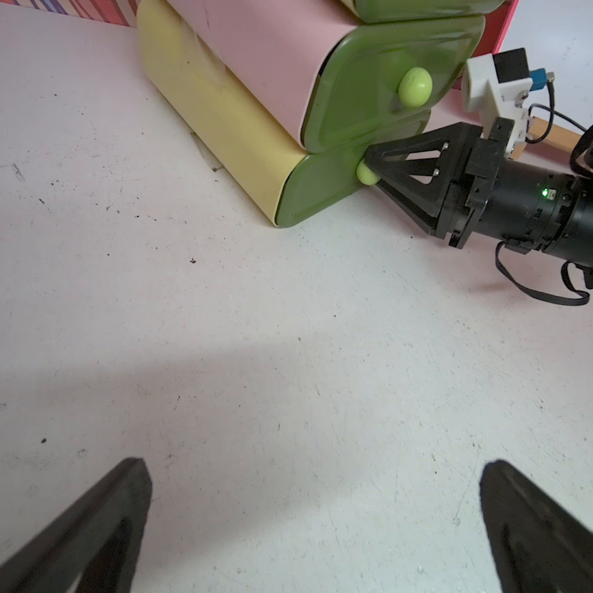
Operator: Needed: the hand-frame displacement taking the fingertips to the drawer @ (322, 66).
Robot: You'd move 0.000 meters to the left, 0.108 meters up and 0.142 meters forward.
